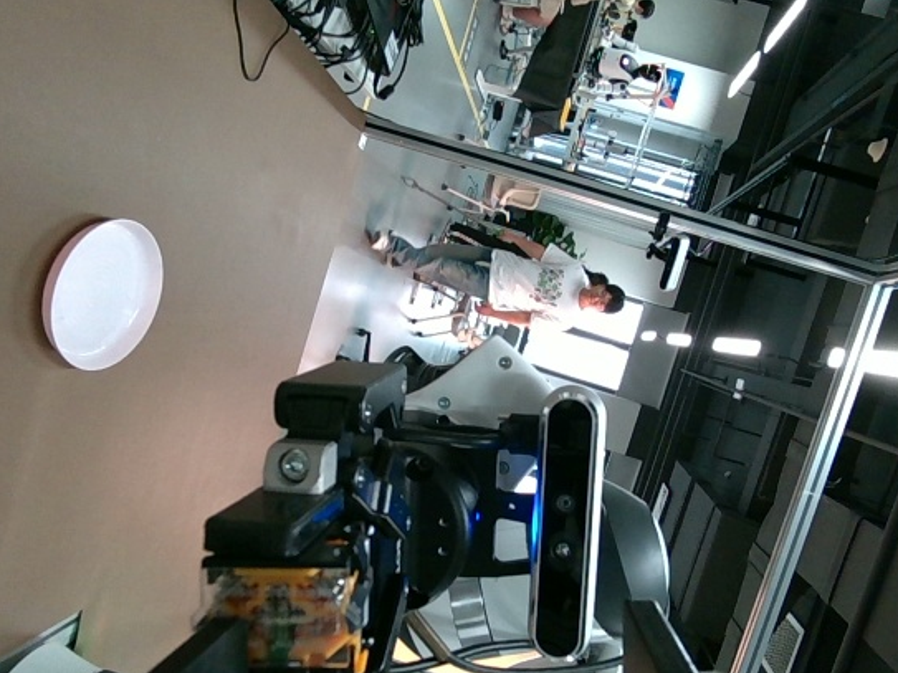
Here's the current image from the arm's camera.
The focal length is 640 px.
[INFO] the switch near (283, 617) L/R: left
